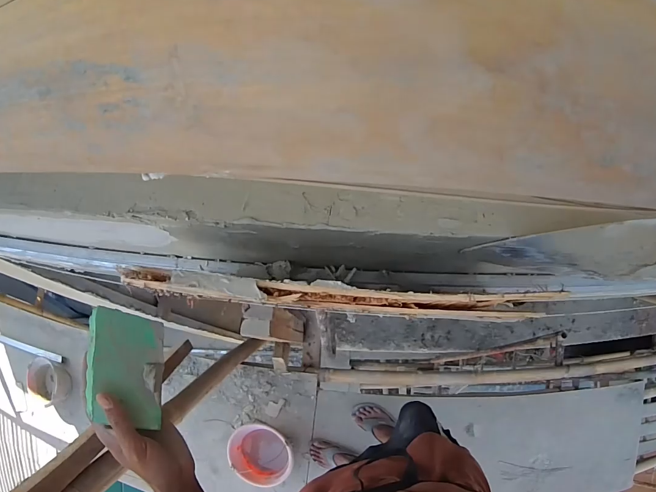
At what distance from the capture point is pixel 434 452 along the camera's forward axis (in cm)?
51.1

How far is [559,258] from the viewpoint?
6.98 inches

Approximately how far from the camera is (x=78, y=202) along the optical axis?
0.190 meters

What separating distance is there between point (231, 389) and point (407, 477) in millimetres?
1106

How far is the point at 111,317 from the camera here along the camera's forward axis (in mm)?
317

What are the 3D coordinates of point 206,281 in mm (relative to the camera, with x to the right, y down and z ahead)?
(-48, 14, 142)

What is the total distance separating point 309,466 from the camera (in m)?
1.225

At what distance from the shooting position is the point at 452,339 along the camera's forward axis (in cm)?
230.8

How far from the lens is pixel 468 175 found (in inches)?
6.75

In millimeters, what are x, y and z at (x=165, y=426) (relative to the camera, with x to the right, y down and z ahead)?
(-168, 189, 332)

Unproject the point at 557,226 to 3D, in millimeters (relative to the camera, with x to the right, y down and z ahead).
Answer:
(104, -7, 149)

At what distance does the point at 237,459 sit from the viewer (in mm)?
1172

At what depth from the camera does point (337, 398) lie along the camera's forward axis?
4.484ft
